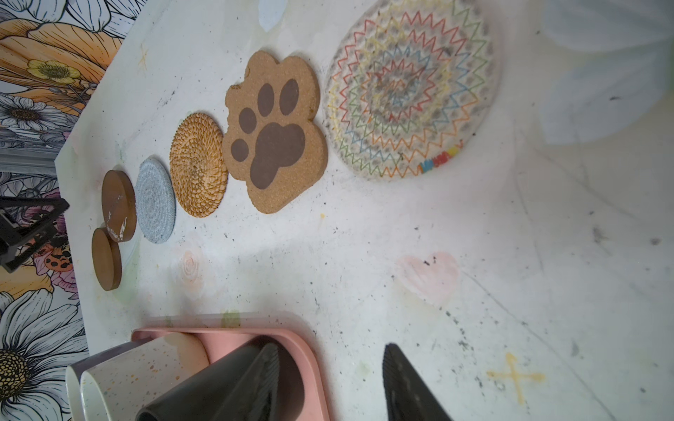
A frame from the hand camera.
The distance separating the grey-blue coaster at (155, 196) from the fingertips is 0.331 metres.
The tan rattan coaster at (197, 162) lies at roughly 0.262 metres from the camera.
You point straight at the tan rattan coaster at (197, 162) after moving 0.143 metres to the left and 0.025 metres up.
